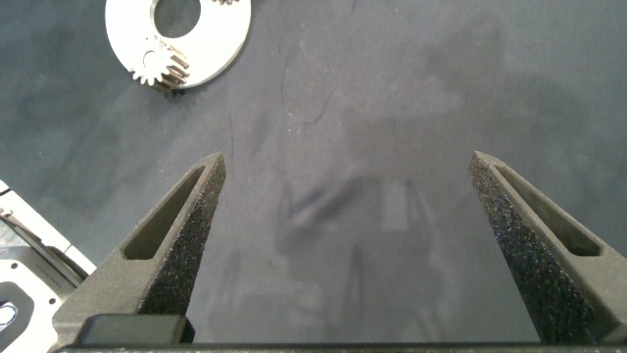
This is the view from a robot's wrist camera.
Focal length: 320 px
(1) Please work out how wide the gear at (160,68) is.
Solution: 0.047 meters
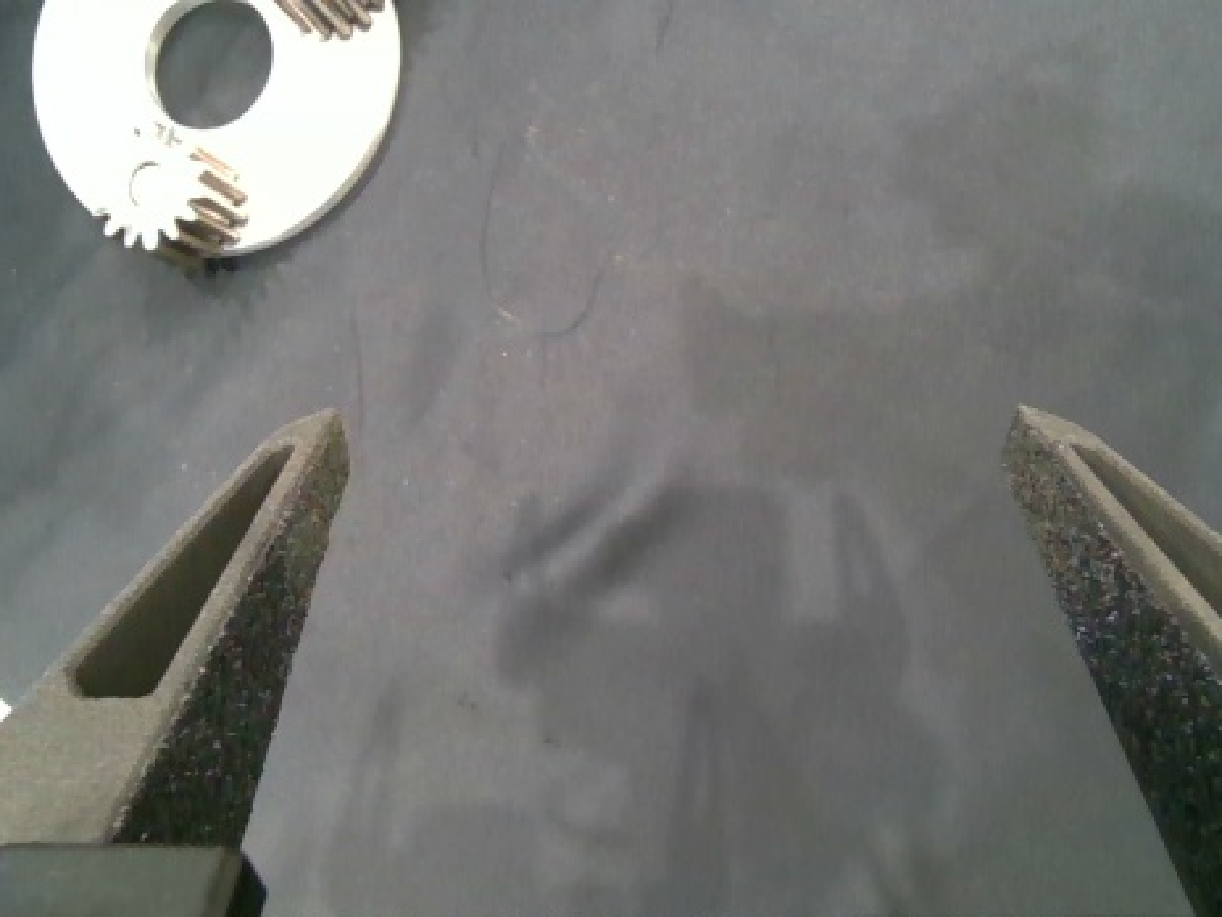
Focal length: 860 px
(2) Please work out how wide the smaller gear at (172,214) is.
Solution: 0.046 meters
